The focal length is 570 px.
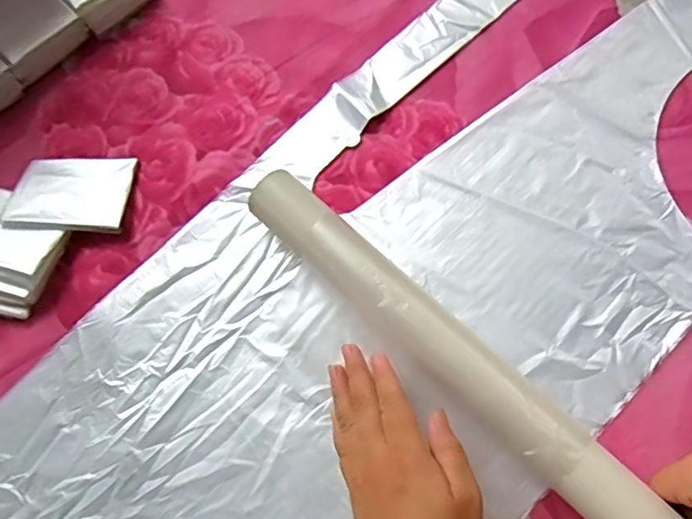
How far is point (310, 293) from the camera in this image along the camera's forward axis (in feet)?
1.337

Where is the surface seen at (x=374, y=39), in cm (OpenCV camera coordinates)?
(2.5, -17.1, 47.0)

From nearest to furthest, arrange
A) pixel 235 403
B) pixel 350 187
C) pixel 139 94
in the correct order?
pixel 235 403 → pixel 350 187 → pixel 139 94

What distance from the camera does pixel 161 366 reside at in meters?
0.411

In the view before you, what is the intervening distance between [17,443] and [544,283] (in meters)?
0.377

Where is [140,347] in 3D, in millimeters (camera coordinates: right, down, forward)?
(-142, 63, 417)

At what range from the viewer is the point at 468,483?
0.987 ft

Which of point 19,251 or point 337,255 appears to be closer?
point 337,255

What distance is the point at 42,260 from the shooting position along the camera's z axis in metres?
0.429

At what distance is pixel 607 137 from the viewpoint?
0.412 m

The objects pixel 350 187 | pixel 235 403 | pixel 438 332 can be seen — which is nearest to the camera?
pixel 438 332

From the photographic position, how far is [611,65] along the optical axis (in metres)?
0.430

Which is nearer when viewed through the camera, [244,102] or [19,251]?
[19,251]

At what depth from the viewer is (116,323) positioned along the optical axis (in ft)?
1.389

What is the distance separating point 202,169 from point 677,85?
14.19 inches

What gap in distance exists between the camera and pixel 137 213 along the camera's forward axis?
1.474 feet

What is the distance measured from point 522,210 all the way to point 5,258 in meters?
0.358

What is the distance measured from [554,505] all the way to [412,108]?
30.1 cm

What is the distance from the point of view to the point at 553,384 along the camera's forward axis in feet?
1.188

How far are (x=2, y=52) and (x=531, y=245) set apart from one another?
0.428 m

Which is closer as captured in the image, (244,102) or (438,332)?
(438,332)

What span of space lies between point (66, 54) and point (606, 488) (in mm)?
515

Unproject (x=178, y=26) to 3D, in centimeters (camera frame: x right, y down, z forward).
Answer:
(-13.3, -18.6, 50.5)
